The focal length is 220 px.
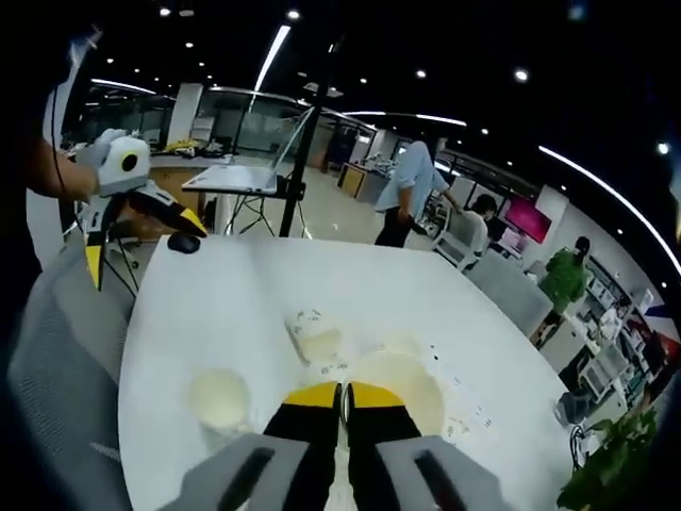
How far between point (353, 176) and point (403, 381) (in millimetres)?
5498

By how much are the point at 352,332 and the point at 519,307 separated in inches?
32.81

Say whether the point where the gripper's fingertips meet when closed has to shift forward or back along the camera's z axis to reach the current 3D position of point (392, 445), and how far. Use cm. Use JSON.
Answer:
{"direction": "back", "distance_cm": 7.7}

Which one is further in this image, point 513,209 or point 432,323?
point 513,209

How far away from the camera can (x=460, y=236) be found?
195.3cm

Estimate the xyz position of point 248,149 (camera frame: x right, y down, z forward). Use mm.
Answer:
(-2607, -3512, 5193)

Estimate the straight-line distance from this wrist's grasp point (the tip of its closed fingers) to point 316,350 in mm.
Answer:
225

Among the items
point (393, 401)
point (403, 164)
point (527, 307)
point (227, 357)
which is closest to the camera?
point (393, 401)

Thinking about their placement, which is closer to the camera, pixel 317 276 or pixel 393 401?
pixel 393 401

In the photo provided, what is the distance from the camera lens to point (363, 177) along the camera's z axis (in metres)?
4.763

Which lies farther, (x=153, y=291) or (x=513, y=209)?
(x=513, y=209)

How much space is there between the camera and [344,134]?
18.089 ft

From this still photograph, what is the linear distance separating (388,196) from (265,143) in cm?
542.6

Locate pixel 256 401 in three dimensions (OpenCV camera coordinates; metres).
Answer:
(-0.117, 0.176, 0.260)

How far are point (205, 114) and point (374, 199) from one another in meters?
5.512

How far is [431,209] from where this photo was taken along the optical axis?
208.90 inches

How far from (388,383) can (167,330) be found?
0.361 meters

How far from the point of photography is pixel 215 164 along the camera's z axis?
1418 mm

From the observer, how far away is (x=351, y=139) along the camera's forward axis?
5.594 meters

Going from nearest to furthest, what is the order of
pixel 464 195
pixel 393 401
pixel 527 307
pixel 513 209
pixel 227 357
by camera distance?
pixel 393 401 → pixel 227 357 → pixel 527 307 → pixel 513 209 → pixel 464 195

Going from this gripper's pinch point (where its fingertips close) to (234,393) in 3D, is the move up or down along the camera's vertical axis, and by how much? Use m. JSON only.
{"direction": "down", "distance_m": 0.062}

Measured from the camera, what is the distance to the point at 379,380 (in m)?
0.120

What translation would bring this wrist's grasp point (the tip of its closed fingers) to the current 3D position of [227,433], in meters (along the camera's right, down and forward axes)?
(-0.155, 0.145, 0.075)

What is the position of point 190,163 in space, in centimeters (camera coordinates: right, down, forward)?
(-120.0, -88.9, 132.9)

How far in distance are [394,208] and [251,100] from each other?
5.928m

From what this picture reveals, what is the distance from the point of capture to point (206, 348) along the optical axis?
296 mm

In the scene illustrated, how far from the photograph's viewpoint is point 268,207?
315.6 centimetres
